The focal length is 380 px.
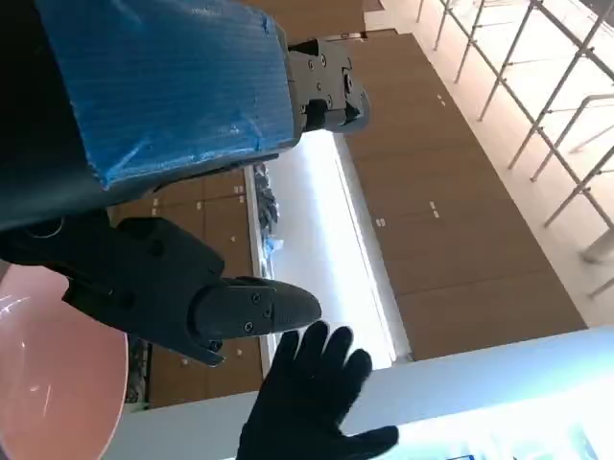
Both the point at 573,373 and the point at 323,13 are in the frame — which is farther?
the point at 323,13

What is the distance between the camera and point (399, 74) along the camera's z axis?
2.672 m

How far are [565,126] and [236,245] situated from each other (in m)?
2.348

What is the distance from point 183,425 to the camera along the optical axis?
1.102m

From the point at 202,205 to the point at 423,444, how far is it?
60.14 inches

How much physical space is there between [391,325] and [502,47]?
8.616 ft

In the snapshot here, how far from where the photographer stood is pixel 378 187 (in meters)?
2.184

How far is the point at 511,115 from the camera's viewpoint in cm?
284.4

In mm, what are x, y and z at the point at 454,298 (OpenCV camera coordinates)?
(713, 318, 1800)

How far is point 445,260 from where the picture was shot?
6.261 feet

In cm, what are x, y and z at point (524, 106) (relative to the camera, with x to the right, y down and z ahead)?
(162.6, -93.6, 277.4)

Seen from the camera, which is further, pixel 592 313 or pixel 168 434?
pixel 592 313

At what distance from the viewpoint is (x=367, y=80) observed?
8.697ft

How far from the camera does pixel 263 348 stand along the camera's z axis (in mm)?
1663

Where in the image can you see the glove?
[312, 403]

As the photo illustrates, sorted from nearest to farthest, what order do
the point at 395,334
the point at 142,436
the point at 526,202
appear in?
1. the point at 142,436
2. the point at 395,334
3. the point at 526,202

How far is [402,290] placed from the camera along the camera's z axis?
184.7cm

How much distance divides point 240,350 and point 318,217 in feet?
3.221
